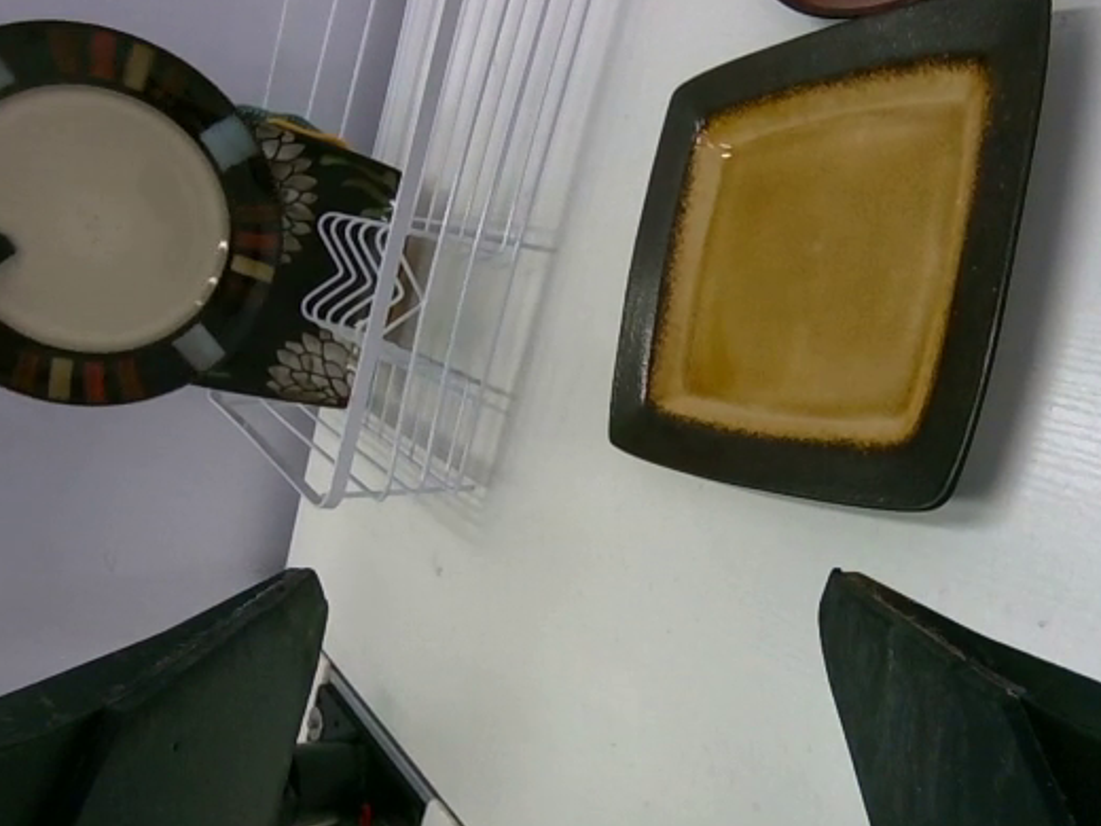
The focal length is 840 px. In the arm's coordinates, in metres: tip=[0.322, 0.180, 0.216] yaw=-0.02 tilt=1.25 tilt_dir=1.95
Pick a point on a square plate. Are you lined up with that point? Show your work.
Square plate: pixel (831, 223)
Spot straight below the gripper: (1055, 611)
Offset right in the image ~ -0.069 m
Offset up in the image ~ 0.169 m
Image right, in the arm's axes = (cos(yaw), sin(yaw)) = (cos(-0.02), sin(-0.02)) = (1.000, -0.020)
Image up, in the arm's axes = (-sin(yaw), cos(yaw)) = (0.020, 1.000)
Move = offset right * image right + offset up * image up = -0.069 * (1.000, -0.020) + 0.169 * (0.020, 1.000) = (-0.066, 0.170) m
New position = tip + move = (0.322, 0.180) + (-0.066, 0.170) = (0.256, 0.350) m
Length of the move = sqrt((-0.066)**2 + 0.170**2) = 0.182 m
Lined up (within 0.02 m)? 0.182 >= 0.02, so no
